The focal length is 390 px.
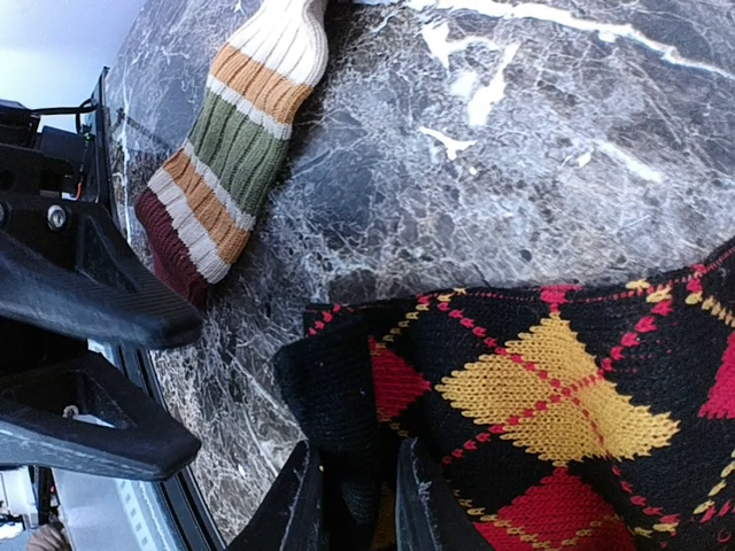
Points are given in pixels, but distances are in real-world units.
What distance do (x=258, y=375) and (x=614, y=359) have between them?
11.5 centimetres

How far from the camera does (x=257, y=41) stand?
0.153 metres

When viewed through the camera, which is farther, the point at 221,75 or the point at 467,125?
the point at 221,75

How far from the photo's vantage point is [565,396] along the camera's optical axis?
70 mm

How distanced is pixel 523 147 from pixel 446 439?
7.2cm

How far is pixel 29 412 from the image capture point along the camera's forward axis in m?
0.063

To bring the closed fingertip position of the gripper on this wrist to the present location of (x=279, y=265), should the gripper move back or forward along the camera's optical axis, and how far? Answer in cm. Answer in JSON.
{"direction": "forward", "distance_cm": 4.2}

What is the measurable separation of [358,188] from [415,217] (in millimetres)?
23

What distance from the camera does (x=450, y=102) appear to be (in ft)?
0.330

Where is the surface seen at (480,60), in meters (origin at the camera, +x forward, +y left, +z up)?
(0.096, -0.035, 0.061)

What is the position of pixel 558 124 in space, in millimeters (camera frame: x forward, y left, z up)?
(82, -49, 36)

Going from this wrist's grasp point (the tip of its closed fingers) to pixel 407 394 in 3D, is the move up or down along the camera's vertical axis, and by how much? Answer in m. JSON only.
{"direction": "up", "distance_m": 0.023}

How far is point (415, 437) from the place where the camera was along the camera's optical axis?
0.089 m

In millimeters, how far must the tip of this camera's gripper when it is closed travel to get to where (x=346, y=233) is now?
69

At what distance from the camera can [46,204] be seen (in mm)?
93

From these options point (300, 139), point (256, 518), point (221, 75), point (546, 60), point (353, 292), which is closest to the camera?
point (256, 518)

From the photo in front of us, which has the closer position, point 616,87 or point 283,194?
point 616,87

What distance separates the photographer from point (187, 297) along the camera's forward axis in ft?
0.521

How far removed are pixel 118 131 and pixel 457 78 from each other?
324 mm

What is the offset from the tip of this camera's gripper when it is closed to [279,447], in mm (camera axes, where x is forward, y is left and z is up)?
(34, 28, -8)

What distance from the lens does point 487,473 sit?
0.077 metres

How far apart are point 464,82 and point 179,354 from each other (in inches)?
6.62

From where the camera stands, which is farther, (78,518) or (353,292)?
(78,518)

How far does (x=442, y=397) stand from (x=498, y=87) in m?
0.080

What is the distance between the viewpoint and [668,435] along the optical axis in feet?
0.172

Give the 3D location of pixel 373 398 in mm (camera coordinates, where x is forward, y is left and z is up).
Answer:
(85, -4, -28)

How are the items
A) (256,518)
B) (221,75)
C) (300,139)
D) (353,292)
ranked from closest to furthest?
(256,518), (353,292), (300,139), (221,75)
